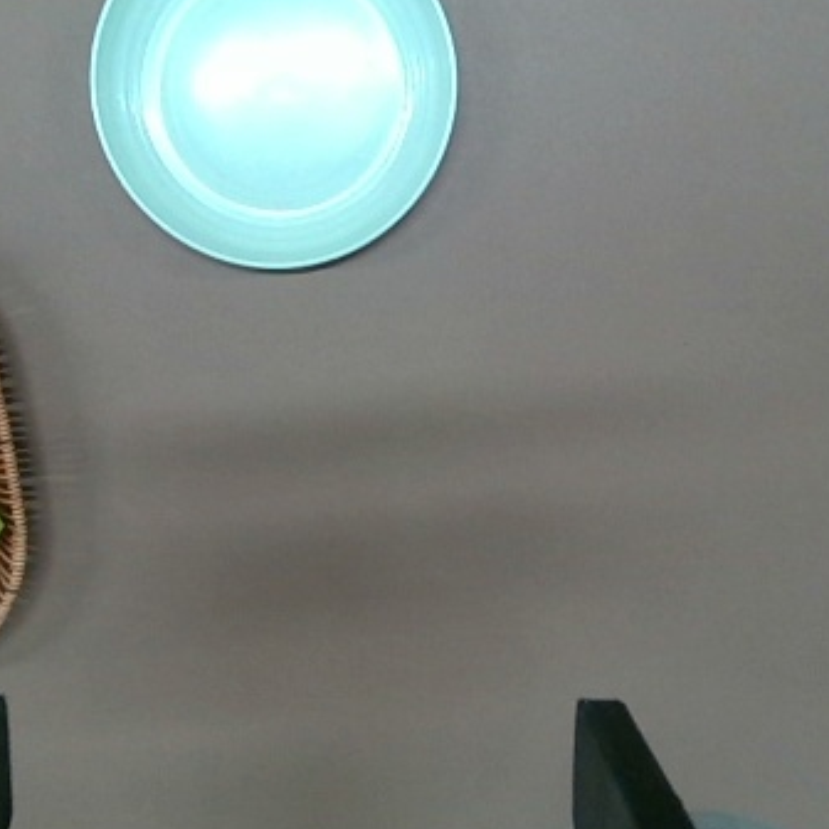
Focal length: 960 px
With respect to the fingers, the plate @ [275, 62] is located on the left.
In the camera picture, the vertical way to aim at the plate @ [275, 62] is up.
